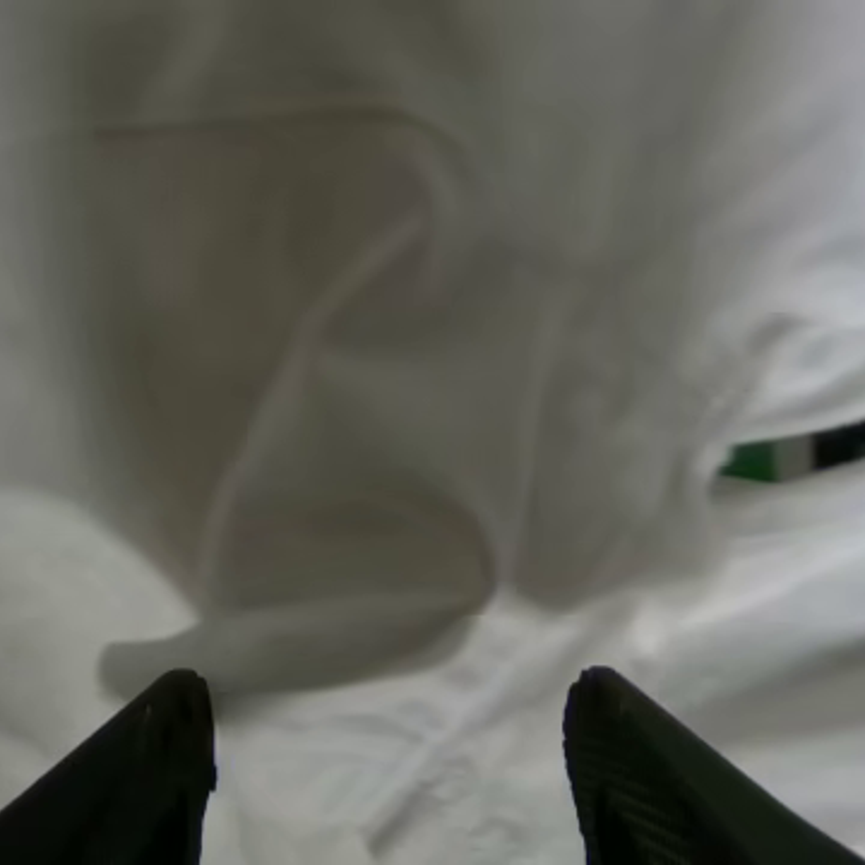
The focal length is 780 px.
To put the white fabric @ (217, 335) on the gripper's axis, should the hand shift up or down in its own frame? up
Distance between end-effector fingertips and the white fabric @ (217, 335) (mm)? 66 millimetres
